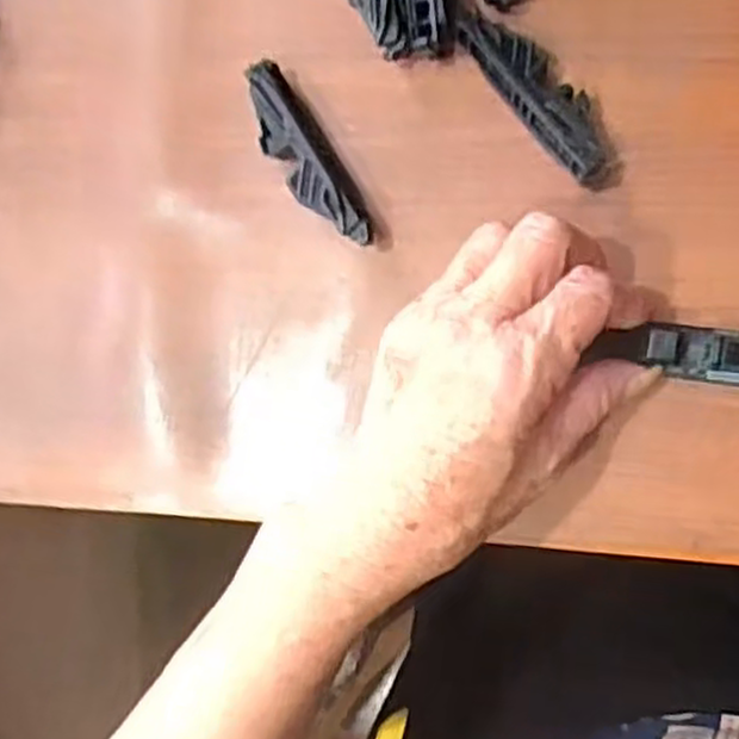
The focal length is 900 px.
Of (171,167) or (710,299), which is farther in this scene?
(171,167)

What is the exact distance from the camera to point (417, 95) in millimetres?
359

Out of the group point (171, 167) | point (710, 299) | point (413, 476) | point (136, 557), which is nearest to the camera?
point (413, 476)

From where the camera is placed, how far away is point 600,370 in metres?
0.311

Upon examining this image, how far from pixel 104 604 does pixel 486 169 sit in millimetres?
460

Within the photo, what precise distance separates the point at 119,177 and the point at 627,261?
211mm

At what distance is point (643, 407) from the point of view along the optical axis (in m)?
0.324

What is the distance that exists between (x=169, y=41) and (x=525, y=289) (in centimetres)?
19.8

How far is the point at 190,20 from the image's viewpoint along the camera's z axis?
394mm

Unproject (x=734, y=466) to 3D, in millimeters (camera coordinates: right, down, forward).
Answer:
(134, 35, 312)

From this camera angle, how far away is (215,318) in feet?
1.247

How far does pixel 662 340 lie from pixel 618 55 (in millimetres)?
111

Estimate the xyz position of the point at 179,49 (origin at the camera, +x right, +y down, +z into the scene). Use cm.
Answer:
(-7.5, -12.9, 39.3)

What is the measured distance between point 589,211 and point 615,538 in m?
0.123

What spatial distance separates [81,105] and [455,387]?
22.1 cm

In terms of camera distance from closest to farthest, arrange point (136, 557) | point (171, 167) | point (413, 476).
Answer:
1. point (413, 476)
2. point (171, 167)
3. point (136, 557)

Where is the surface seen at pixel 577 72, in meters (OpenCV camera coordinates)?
(0.079, -0.112, 0.341)

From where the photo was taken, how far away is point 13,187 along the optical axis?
1.346ft

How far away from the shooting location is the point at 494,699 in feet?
1.375

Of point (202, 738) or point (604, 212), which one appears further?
point (604, 212)

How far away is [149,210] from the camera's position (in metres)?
0.390

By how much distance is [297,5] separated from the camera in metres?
0.381
